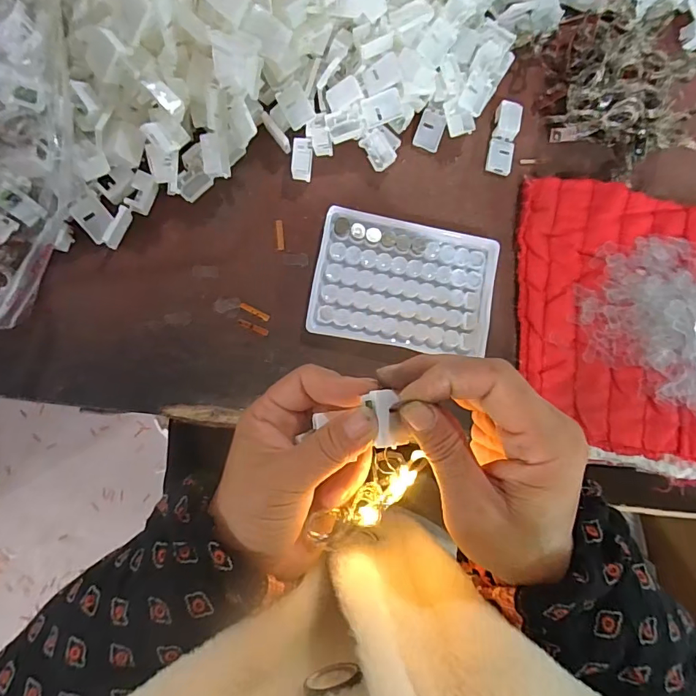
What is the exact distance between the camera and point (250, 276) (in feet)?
1.05

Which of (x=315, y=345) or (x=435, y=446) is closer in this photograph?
(x=435, y=446)

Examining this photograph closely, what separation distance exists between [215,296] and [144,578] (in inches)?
6.94

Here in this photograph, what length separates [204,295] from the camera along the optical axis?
31.2cm

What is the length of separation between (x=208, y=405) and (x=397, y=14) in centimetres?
30.0

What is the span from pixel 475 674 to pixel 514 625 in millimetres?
40

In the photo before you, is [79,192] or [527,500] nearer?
[527,500]

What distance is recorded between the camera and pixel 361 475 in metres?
0.23

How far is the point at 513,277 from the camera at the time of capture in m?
0.34

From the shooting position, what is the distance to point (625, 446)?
330 mm

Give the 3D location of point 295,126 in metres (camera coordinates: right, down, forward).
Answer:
(-0.038, -0.158, 0.320)

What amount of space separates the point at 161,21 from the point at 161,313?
0.558 ft

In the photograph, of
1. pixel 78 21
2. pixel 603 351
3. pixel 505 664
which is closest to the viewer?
pixel 505 664

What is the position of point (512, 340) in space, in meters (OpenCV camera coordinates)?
(0.123, -0.006, 0.335)

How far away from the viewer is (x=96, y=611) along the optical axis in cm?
22.5

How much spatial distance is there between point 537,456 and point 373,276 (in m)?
0.18

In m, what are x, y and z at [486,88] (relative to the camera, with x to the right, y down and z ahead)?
(0.104, -0.195, 0.336)

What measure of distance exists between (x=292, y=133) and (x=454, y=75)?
0.13 metres

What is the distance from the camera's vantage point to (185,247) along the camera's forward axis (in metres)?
0.32

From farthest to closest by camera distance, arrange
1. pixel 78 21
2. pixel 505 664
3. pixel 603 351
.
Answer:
pixel 603 351, pixel 78 21, pixel 505 664

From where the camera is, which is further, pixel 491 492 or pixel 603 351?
pixel 603 351

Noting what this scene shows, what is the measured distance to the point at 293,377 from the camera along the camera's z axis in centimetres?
23.9

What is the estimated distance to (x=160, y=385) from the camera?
30.0 centimetres
